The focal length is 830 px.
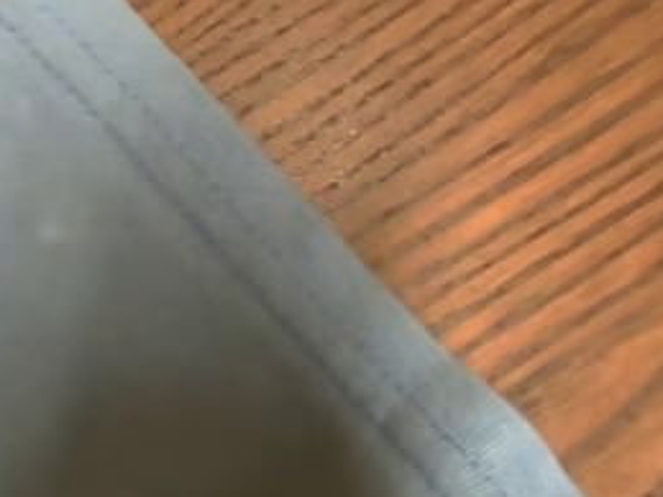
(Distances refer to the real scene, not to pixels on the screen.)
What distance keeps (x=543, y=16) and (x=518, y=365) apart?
0.05 m

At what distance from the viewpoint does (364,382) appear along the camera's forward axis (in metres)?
0.13

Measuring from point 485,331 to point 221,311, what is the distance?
3.9 centimetres

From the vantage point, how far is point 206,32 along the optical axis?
129 mm

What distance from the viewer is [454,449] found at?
0.418ft

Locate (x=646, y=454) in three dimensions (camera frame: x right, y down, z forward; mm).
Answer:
(46, 31, 131)

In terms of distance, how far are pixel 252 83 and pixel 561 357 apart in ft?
0.20

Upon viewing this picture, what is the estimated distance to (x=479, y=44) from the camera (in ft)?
0.43

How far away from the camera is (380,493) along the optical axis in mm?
126

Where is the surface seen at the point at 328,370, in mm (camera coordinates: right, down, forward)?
(-1, 18, 127)

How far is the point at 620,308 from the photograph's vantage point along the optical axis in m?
0.13

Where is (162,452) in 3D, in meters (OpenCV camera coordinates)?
(-0.026, 0.031, 0.124)

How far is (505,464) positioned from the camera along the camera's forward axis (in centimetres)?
12.8

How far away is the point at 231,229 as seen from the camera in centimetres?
12.7

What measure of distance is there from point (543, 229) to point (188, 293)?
0.05 metres

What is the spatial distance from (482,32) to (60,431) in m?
0.09

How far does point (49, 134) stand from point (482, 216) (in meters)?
0.07

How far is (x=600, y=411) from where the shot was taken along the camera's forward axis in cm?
13.0
